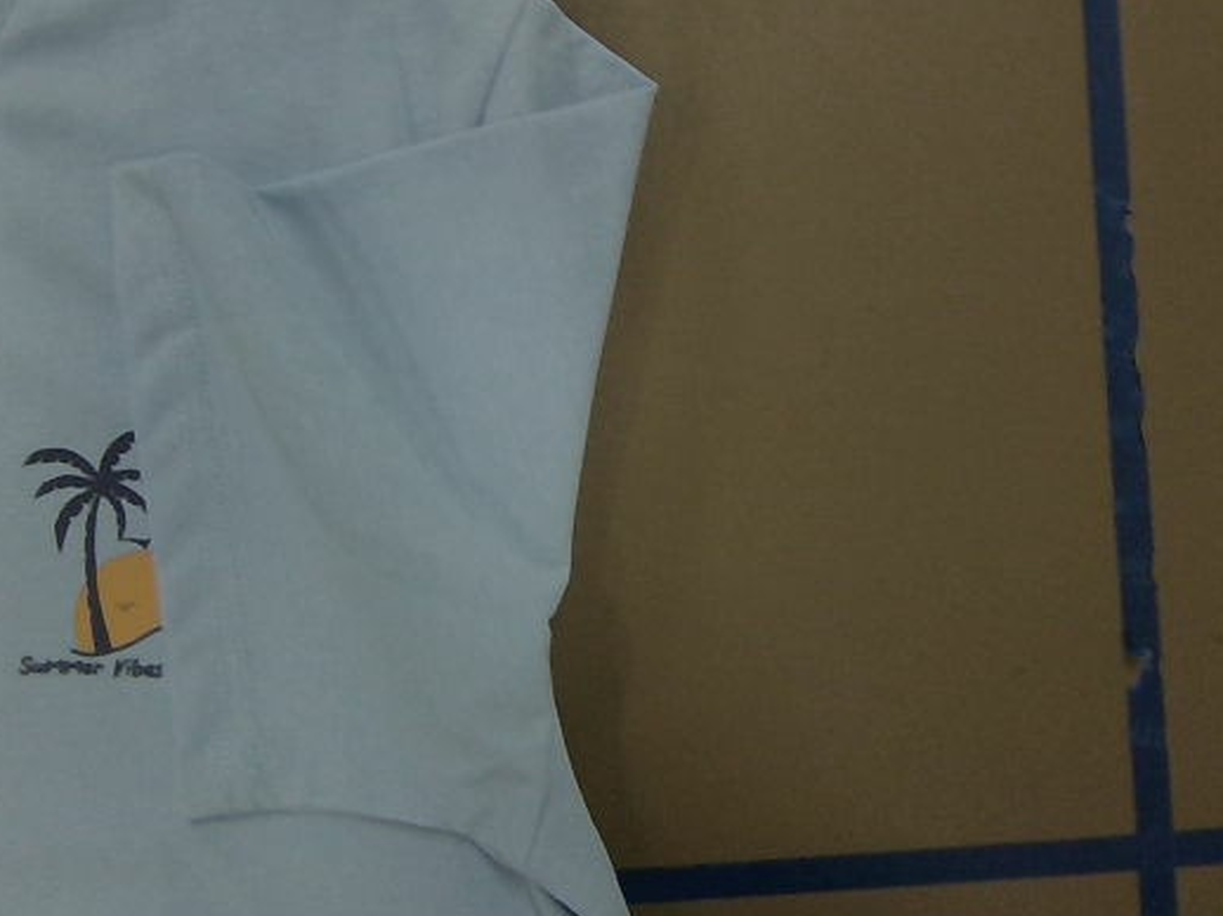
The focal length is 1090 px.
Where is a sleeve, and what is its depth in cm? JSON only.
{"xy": [364, 341], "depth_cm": 30.2}
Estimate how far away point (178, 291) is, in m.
0.304
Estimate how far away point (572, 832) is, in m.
0.288
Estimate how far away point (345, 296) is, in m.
0.303
